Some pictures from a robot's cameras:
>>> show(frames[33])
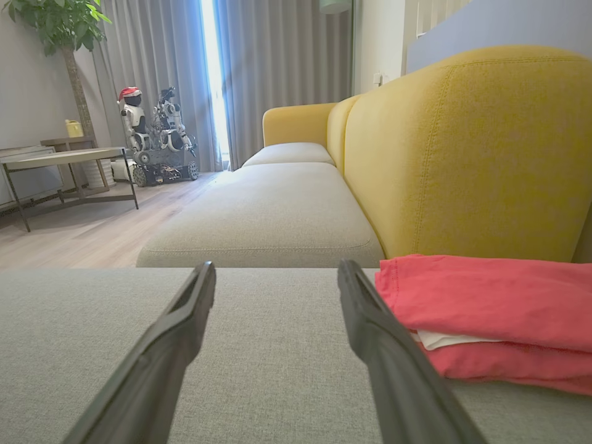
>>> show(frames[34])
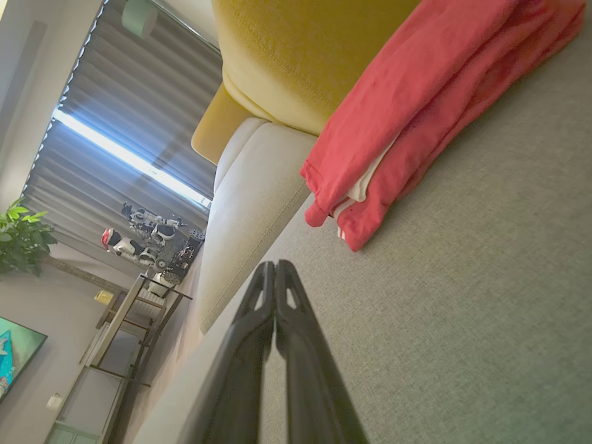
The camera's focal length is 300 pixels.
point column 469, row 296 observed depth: 0.165 metres
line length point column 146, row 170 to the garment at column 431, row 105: 3.885 metres
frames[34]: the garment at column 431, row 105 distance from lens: 0.222 metres
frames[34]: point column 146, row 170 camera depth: 3.572 metres
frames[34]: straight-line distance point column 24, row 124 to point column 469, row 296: 4.358 metres
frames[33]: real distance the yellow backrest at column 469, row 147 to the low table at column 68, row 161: 2.182 metres
